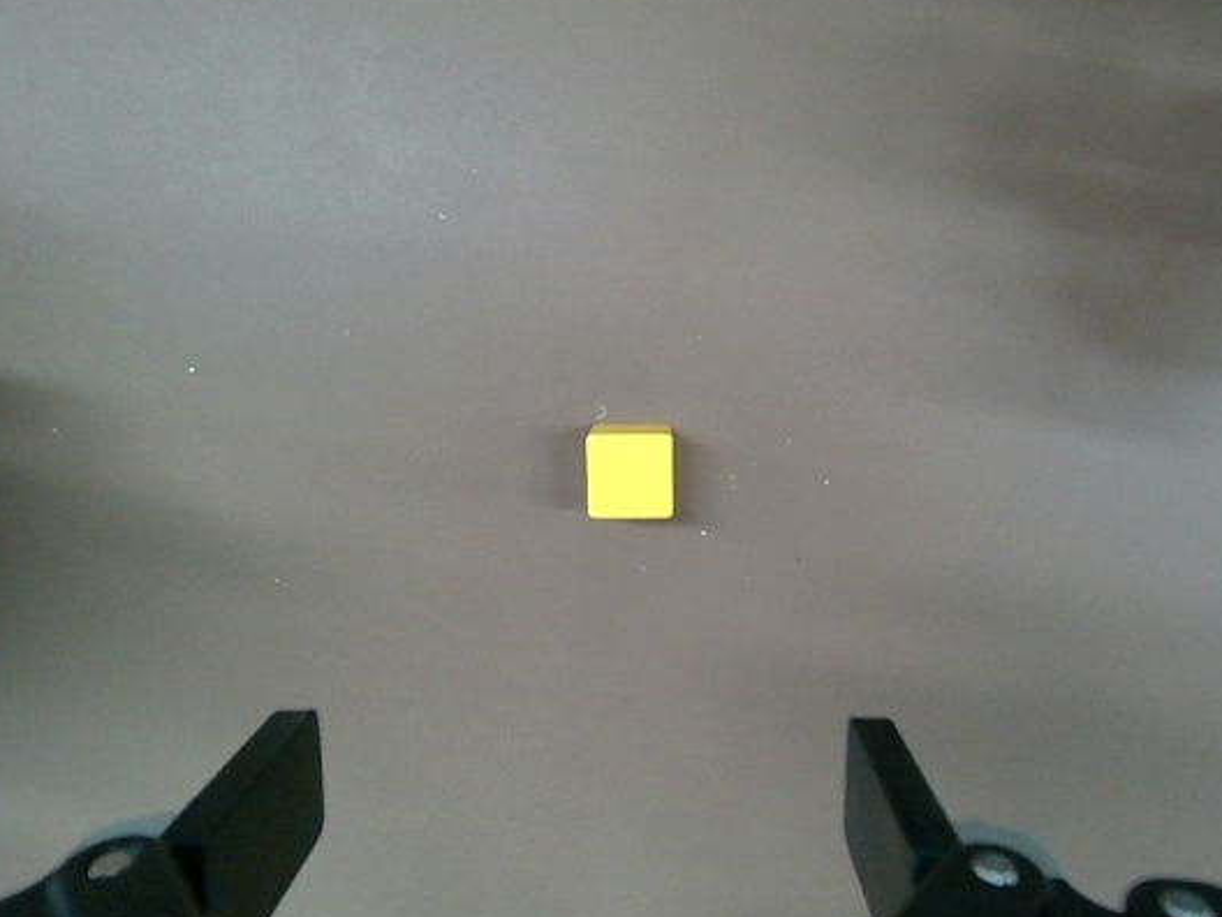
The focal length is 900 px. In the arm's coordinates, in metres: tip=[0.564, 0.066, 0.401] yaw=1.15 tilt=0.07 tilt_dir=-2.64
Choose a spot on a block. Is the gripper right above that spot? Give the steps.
Block: at (630, 473)
Going straight down, the gripper lands at: (661, 471)
Gap right in the picture ≈ -0.017 m
Gap up in the picture ≈ 0.000 m
Picture right, in the arm's axes = (cos(yaw), sin(yaw)) = (cos(1.15), sin(1.15)) = (0.408, 0.913)
Picture up, in the arm's axes = (-sin(yaw), cos(yaw)) = (-0.913, 0.408)
Move = gap right · picture right + gap up · picture up = -0.017 · (0.408, 0.913) + 0.000 · (-0.913, 0.408) = (-0.007, -0.016) m
New position = tip + move = (0.564, 0.066) + (-0.007, -0.016) = (0.557, 0.050) m
Length of the move = √((-0.007)² + (-0.016)²) = 0.017 m
Lined up (within 0.02 m)? 0.017 < 0.02, so yes
